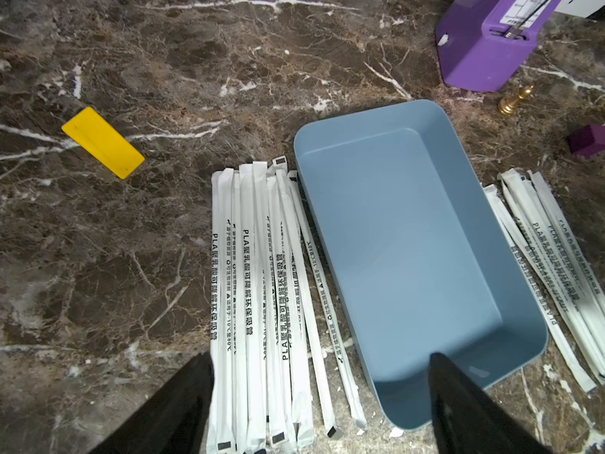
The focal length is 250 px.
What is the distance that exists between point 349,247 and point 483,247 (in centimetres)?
15.8

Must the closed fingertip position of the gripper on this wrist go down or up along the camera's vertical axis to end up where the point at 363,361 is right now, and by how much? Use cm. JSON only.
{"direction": "down", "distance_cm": 5.9}

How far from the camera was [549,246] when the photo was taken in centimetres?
29.1

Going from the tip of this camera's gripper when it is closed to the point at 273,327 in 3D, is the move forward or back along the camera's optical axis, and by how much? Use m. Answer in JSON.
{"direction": "forward", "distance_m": 0.139}

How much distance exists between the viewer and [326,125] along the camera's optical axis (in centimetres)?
26.4

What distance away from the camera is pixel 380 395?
235mm

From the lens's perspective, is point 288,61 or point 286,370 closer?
point 286,370

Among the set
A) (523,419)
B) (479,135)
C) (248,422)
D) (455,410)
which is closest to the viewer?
(455,410)

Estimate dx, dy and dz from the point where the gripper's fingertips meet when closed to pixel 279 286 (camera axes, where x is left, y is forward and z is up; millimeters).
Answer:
(26, 153, -6)

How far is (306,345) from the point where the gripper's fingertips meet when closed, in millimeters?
156

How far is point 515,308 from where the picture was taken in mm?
265

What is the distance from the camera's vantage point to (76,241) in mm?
242

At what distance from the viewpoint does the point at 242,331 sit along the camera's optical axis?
235mm

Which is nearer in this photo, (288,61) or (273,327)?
(273,327)

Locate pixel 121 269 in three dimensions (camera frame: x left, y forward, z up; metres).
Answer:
(0.164, 0.241, -0.036)

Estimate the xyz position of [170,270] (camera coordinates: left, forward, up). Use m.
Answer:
(0.123, 0.246, -0.038)

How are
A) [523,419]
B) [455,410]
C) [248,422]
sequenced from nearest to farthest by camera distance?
[455,410] < [248,422] < [523,419]

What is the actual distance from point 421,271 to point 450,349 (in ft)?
0.26

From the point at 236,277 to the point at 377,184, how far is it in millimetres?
181

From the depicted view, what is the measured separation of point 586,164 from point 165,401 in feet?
1.79

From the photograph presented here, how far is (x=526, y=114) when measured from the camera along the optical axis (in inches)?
14.02

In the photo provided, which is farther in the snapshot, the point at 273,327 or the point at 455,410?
the point at 273,327

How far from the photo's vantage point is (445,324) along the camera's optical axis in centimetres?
26.2

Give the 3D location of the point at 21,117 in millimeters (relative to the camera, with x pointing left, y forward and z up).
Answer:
(278, 262, 102)

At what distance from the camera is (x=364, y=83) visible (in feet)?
1.08

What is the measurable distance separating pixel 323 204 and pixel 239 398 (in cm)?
18.3

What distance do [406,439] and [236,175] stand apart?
28.8 cm
